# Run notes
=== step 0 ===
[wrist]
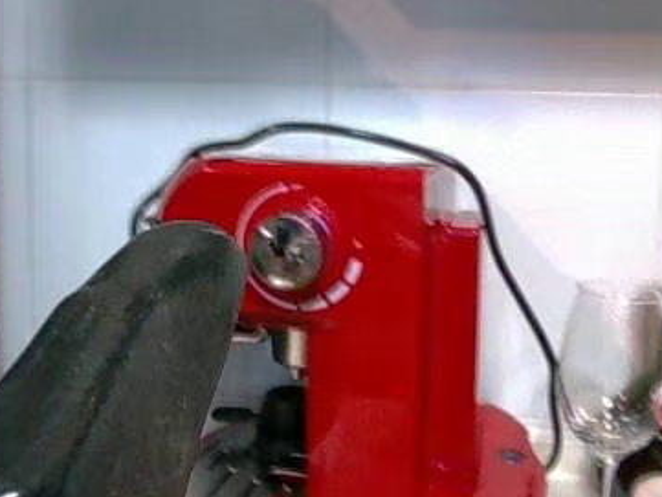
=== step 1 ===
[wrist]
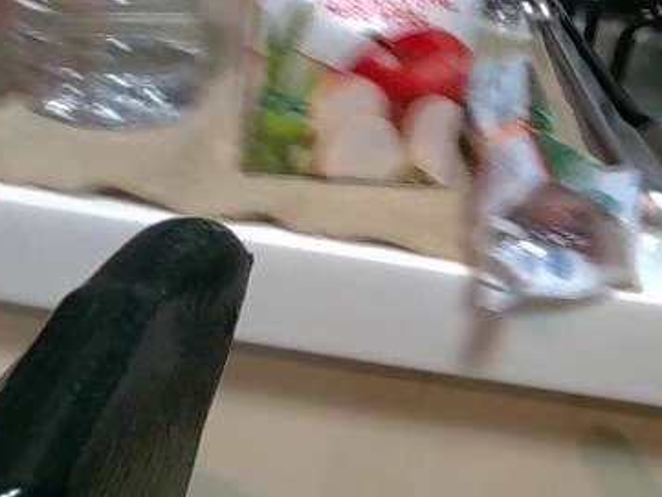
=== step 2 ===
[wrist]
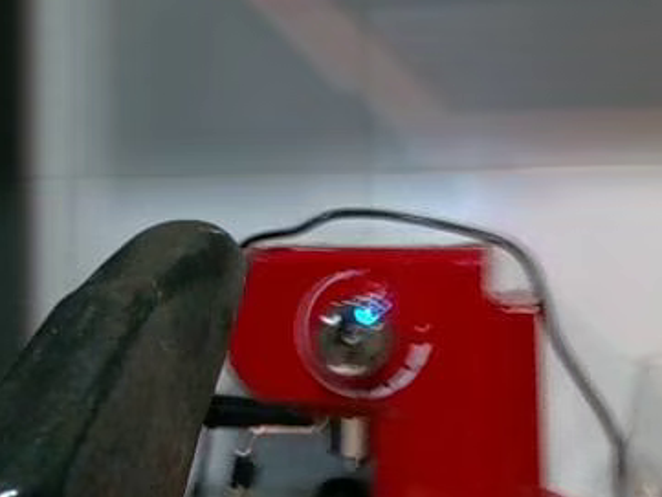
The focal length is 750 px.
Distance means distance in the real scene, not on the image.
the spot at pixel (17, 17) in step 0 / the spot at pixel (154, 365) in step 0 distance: 28 inches.
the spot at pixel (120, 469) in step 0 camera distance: 3 inches.
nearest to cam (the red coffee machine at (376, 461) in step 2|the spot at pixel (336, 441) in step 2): The red coffee machine at (376, 461) in step 2.
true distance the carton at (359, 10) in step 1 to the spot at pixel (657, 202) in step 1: 4 inches.
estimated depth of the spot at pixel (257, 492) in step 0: 22 inches.
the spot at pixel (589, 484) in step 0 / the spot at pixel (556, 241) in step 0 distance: 7 inches.
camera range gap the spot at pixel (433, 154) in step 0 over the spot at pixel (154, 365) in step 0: 21 inches.
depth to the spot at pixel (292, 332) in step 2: 18 inches.
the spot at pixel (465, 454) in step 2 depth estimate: 17 inches.
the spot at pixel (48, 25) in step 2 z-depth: 28 inches.
